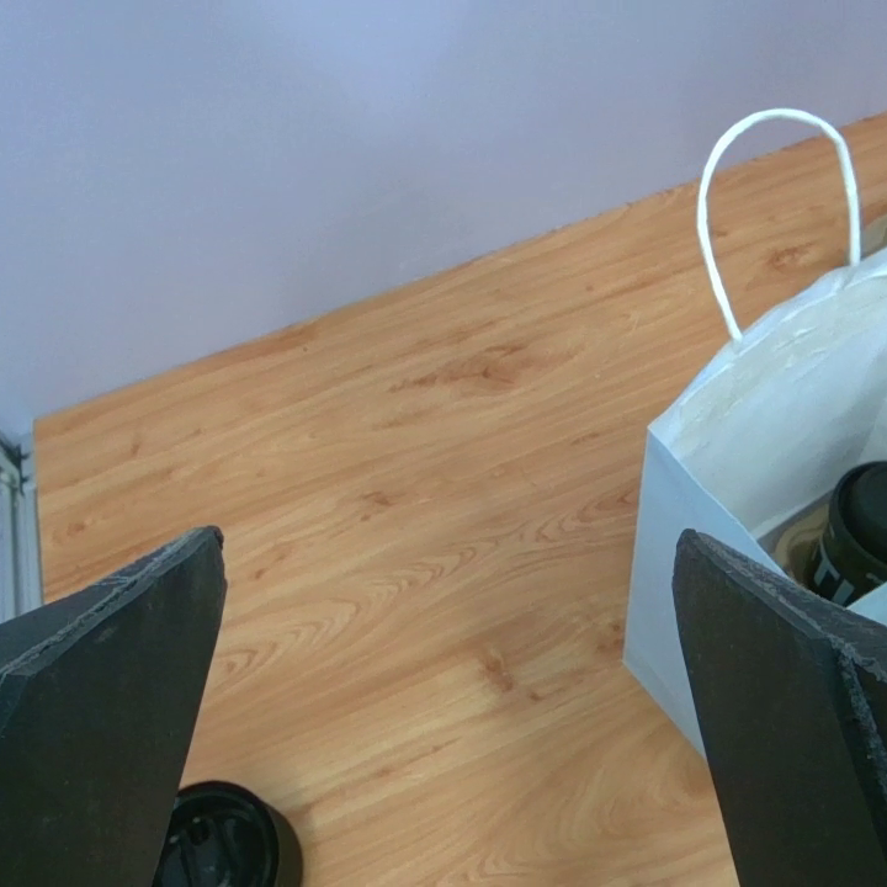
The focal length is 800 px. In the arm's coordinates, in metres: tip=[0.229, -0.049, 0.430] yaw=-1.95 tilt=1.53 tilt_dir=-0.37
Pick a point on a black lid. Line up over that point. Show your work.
Black lid: pixel (228, 848)
Spot straight below the gripper: below the picture
Error right in the picture ≈ -0.192 m
Error up in the picture ≈ 0.025 m
Picture right, in the arm's axes = (cos(yaw), sin(yaw)) = (cos(-1.95), sin(-1.95)) = (-0.370, -0.929)
Picture up, in the arm's axes = (-sin(yaw), cos(yaw)) = (0.929, -0.370)
Move = error right * picture right + error up * picture up = -0.192 * (-0.370, -0.929) + 0.025 * (0.929, -0.370) = (0.094, 0.169) m
New position = tip + move = (0.229, -0.049) + (0.094, 0.169) = (0.323, 0.120) m
Length of the move = sqrt(0.094^2 + 0.169^2) = 0.193 m
Lined up already (within 0.02 m)? 0.193 >= 0.02, so no
